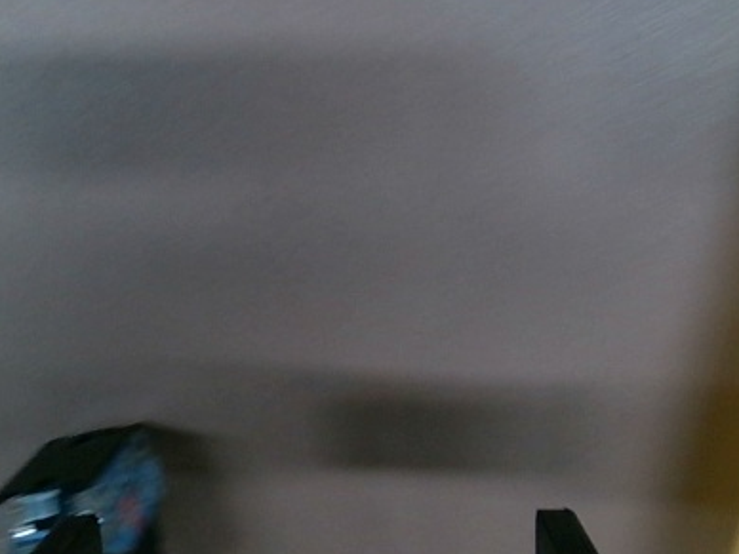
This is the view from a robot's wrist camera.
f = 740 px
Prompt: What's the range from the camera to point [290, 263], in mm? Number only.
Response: 196

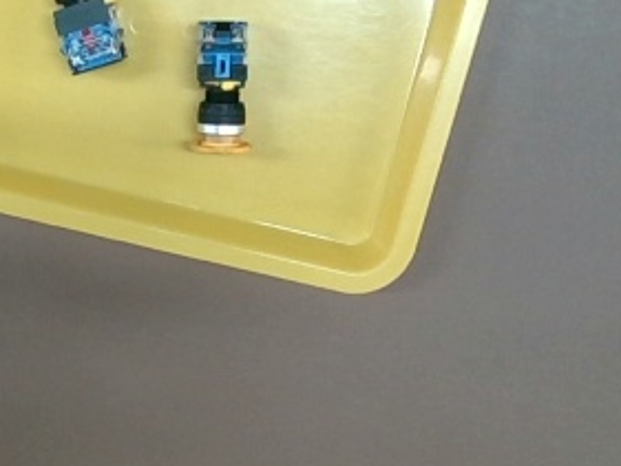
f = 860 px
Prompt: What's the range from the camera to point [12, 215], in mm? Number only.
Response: 515

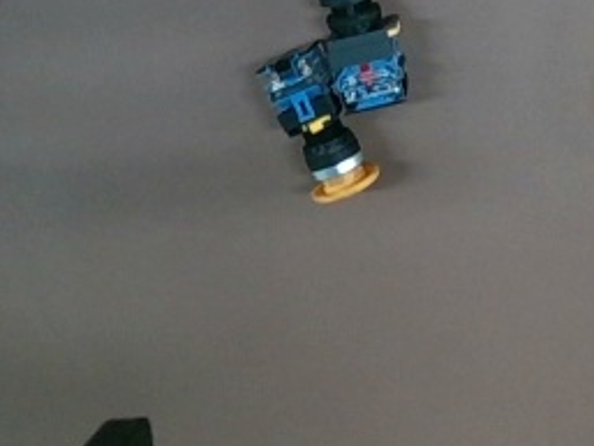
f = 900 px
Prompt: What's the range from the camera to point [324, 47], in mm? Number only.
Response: 453

